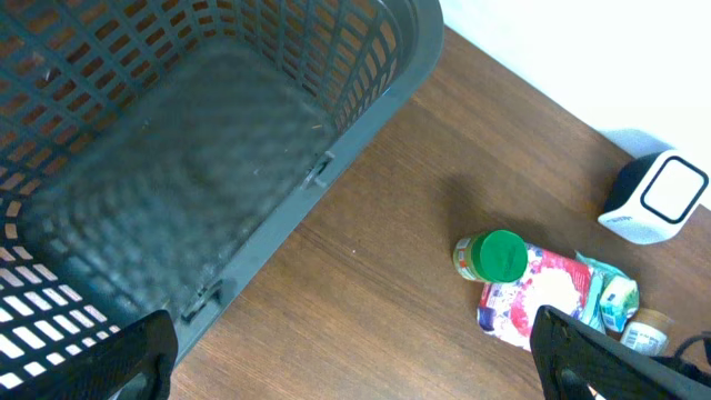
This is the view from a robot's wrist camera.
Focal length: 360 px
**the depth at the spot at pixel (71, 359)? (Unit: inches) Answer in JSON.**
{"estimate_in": 2.7}

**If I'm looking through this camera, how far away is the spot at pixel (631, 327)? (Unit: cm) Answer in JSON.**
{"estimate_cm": 51.0}

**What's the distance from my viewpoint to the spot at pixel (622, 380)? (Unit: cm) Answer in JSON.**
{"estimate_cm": 6.4}

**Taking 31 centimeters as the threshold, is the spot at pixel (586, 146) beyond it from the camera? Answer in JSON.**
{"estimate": true}

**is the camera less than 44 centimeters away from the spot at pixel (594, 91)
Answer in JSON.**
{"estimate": false}

